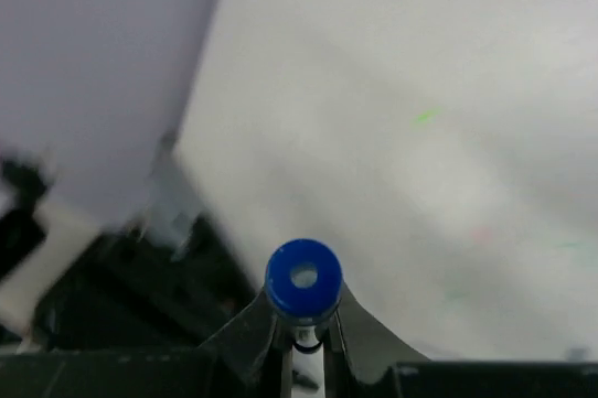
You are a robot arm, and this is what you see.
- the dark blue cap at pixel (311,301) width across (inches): 0.6
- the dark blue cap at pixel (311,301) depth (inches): 3.1
